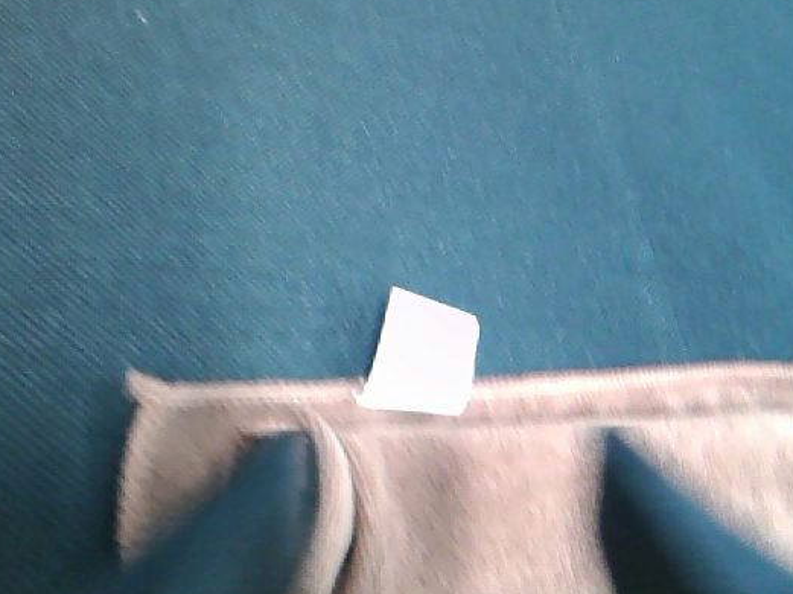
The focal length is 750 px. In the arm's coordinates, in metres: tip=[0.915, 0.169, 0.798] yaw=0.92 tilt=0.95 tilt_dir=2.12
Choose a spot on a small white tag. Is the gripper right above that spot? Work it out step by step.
Small white tag: at (422, 372)
Spot straight below the gripper: (298, 548)
Offset right in the image ≈ 0.029 m
Offset up in the image ≈ 0.049 m
Image right, in the arm's axes = (cos(yaw), sin(yaw)) = (cos(0.92), sin(0.92)) = (0.606, 0.796)
Image up, in the arm's axes = (-sin(yaw), cos(yaw)) = (-0.796, 0.606)
Move = offset right * image right + offset up * image up = 0.029 * (0.606, 0.796) + 0.049 * (-0.796, 0.606) = (-0.021, 0.053) m
Target = tip + move = (0.915, 0.169) + (-0.021, 0.053) = (0.894, 0.222) m
Distance to move = sqrt((-0.021)^2 + 0.053^2) = 0.057 m
Lined up (within 0.02 m)? 0.057 >= 0.02, so no
